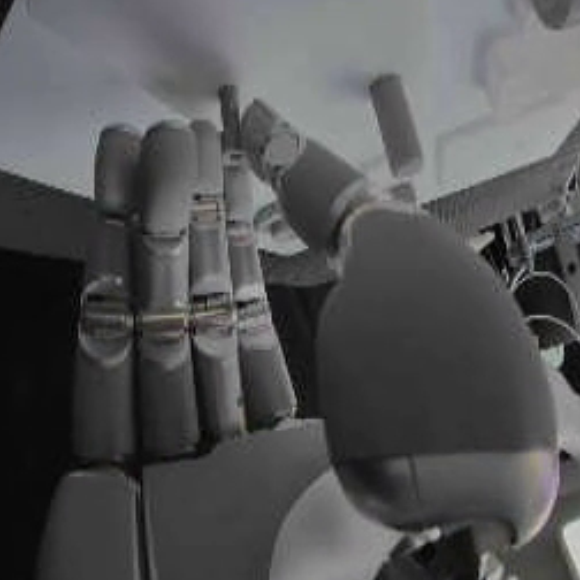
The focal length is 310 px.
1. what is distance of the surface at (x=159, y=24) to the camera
It's about 0.079 m away.
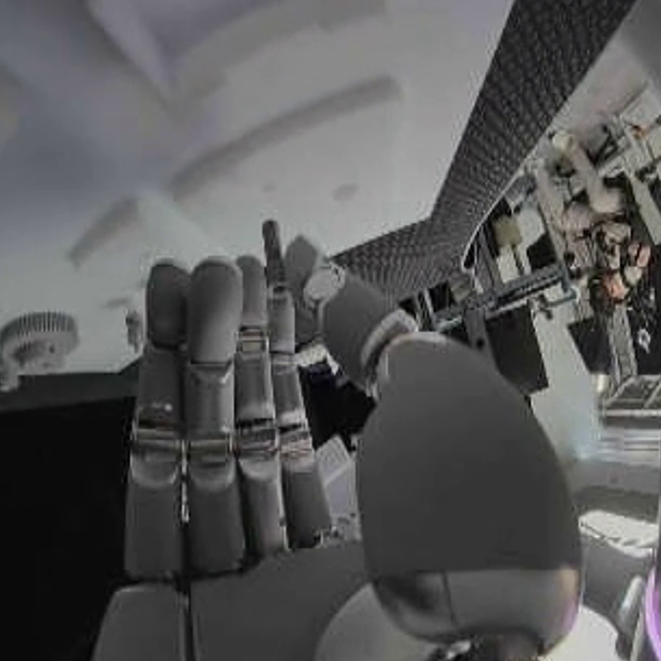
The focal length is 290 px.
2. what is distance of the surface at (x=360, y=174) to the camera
It's about 0.166 m away.
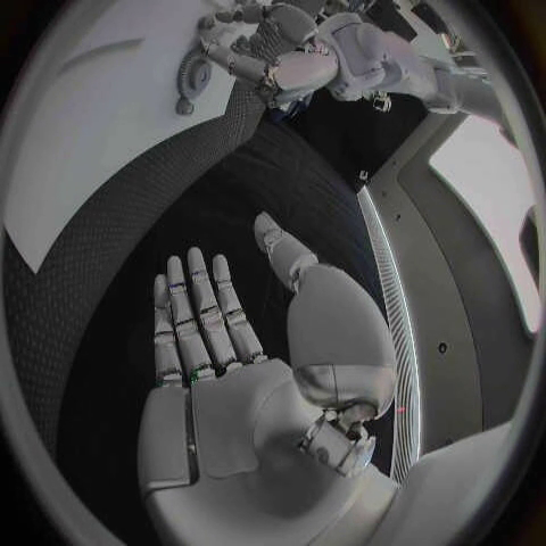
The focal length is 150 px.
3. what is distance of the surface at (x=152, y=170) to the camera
It's about 0.170 m away.
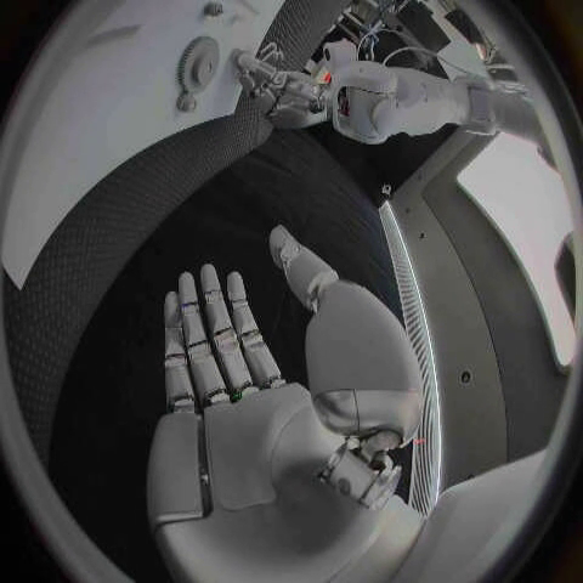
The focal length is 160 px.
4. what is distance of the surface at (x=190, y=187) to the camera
It's about 0.274 m away.
